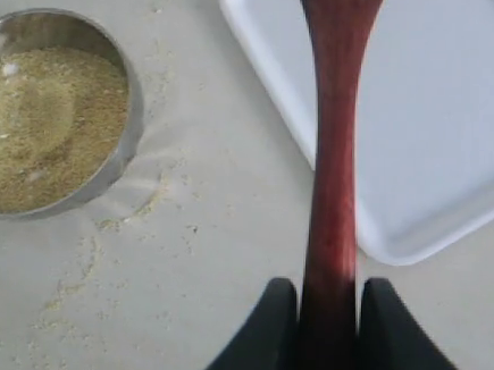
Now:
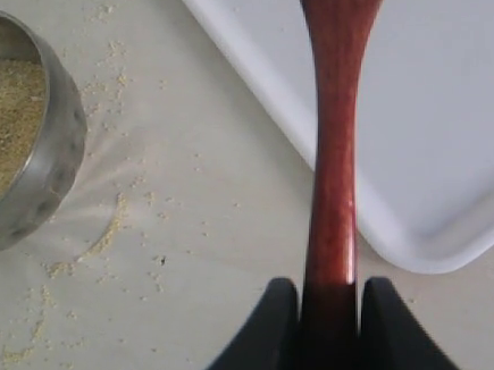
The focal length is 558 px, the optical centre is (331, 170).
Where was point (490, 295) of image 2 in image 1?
[433, 286]
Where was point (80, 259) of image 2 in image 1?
[126, 220]
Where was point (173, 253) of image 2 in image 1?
[203, 225]
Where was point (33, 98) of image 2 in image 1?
[104, 90]
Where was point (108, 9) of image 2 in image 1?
[156, 11]
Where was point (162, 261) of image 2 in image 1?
[194, 230]
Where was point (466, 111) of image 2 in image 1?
[435, 151]
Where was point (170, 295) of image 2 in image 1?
[200, 257]
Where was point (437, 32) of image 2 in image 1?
[423, 85]
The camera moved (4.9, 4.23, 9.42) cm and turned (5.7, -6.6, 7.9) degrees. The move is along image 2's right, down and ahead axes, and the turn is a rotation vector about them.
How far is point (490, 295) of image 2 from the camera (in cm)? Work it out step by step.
Match in image 1: (433, 286)
Lens distortion: small
Corrected for the turn = (433, 286) rotated by (-5.7, 6.6, -7.9) degrees = (525, 329)
Disparity in x = 525 - 490 = 35 px
Pixels from centre = 525 - 331 = 194 px
Depth = (focal length * move right - pixels from centre * move ahead) / disparity = (558 * 4.9 - 194 * 9.42) / 35 = (2734.2 - 1827.48) / 35 = 906.72 / 35 = 25.9 cm
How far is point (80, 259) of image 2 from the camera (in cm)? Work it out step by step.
Match in image 1: (126, 220)
Lens distortion: small
Corrected for the turn = (126, 220) rotated by (-5.7, 6.6, -7.9) degrees = (206, 297)
Disparity in x = 206 - 80 = 126 px
Pixels from centre = 206 - 331 = -125 px
Depth = (focal length * move right - pixels from centre * move ahead) / disparity = (558 * 4.9 - (-125) * 9.42) / 126 = (2734.2 - (-1177.5)) / 126 = 3911.7 / 126 = 31.0 cm
